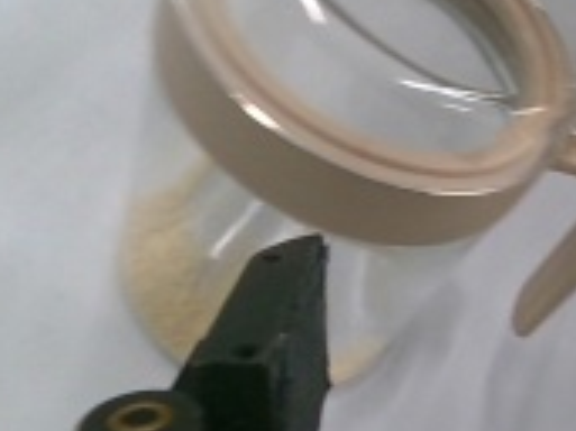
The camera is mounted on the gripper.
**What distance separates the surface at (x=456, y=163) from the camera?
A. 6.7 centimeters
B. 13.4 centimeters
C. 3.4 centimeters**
B. 13.4 centimeters

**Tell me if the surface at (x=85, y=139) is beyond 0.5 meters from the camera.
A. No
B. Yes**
A. No

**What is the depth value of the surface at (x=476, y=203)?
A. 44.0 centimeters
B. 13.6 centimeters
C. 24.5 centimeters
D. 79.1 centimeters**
B. 13.6 centimeters

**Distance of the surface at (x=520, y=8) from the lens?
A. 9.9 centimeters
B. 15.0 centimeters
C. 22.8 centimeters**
B. 15.0 centimeters

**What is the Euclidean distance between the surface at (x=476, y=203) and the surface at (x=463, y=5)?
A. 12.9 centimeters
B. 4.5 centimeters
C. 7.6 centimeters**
B. 4.5 centimeters

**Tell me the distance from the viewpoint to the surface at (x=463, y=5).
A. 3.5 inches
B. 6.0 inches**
B. 6.0 inches

